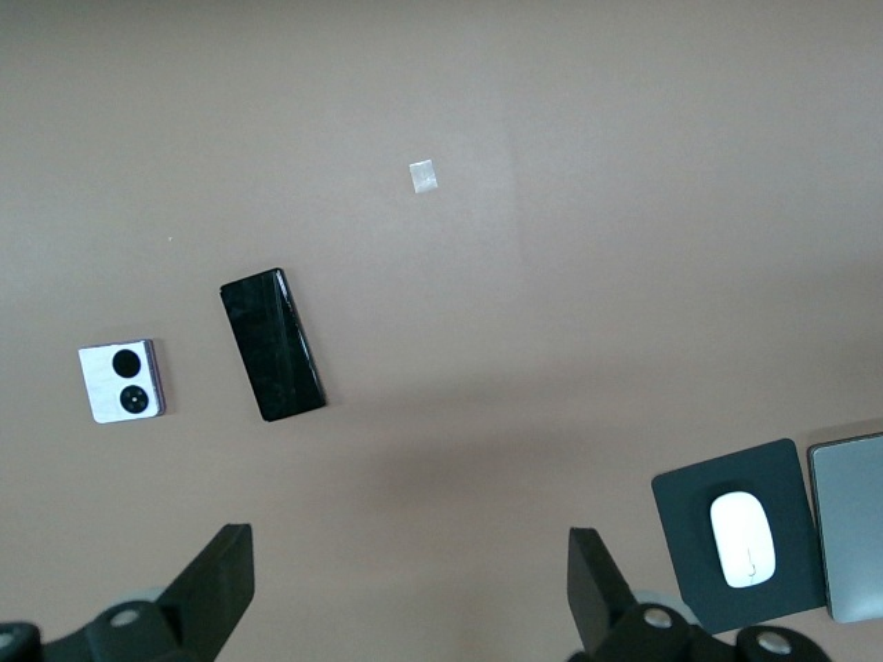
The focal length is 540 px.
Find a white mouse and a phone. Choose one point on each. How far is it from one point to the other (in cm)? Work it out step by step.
White mouse: at (742, 538), depth ≈ 57.5 cm
Phone: at (258, 302), depth ≈ 56.8 cm
Difference in the image plane ≈ 58.0 cm
Depth difference = 57.5 - 56.8 = 0.7 cm
Total distance = √(difference in the image plane² + depth difference²) = √(58.0² + 0.7²) = 58.0 cm
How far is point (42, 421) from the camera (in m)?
0.597
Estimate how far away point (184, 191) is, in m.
0.561
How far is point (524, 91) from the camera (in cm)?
54.0
